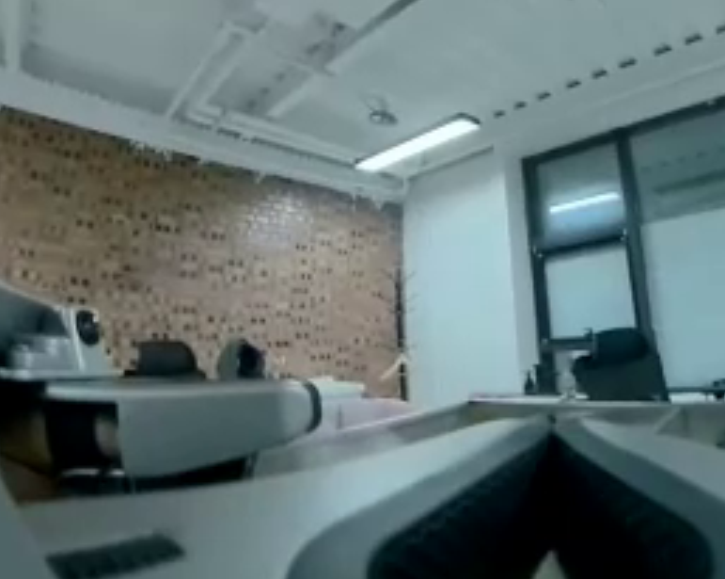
[INFO] camera range gap the spot at pixel column 241, row 199 over the spot at pixel column 430, row 63: 1.19 m.
[INFO] sensor-to-spot at pixel column 260, row 153 distance: 3.80 m.
[INFO] the spot at pixel column 607, row 165 vs the spot at pixel column 489, row 371 nearer camera: The spot at pixel column 607, row 165.
